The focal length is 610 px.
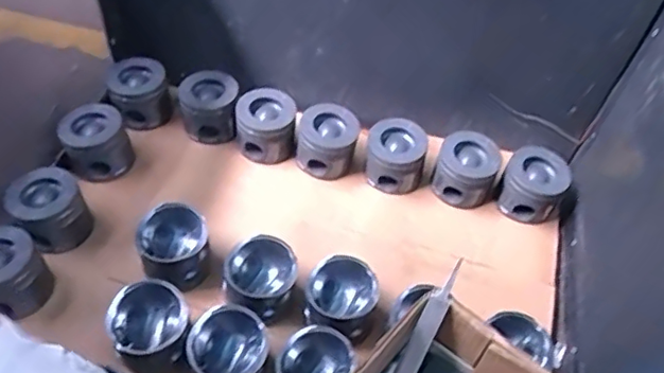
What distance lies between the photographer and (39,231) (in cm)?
75.6

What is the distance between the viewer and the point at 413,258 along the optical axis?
0.821m

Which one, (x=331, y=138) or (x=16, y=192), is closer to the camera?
(x=16, y=192)

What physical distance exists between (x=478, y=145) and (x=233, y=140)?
353 millimetres

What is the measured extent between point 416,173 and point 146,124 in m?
0.409

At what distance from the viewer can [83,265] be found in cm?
76.1

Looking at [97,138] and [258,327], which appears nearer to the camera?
[258,327]

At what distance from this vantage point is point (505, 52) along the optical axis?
2.843 ft

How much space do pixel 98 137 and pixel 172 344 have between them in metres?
0.325

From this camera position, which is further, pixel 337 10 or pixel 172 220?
pixel 337 10

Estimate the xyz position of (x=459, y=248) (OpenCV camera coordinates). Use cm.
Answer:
(17.4, 8.5, 83.7)

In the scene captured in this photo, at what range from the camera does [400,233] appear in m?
0.852

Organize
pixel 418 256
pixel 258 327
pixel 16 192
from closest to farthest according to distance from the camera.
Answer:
pixel 258 327, pixel 16 192, pixel 418 256

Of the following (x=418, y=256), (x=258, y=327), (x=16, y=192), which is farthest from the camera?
(x=418, y=256)

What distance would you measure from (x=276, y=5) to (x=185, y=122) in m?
0.215

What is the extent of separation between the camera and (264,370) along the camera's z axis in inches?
26.68

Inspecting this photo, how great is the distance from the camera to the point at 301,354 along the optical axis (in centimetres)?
67.0

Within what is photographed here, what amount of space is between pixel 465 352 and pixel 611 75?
0.450 metres

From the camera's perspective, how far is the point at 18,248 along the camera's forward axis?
0.707 m

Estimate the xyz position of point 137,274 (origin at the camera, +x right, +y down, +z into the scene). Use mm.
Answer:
(-242, 110, 761)

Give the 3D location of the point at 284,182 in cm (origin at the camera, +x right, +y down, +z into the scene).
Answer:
(-6.8, -0.5, 89.0)

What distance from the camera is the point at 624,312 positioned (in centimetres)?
75.5

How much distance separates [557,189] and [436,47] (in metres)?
0.274
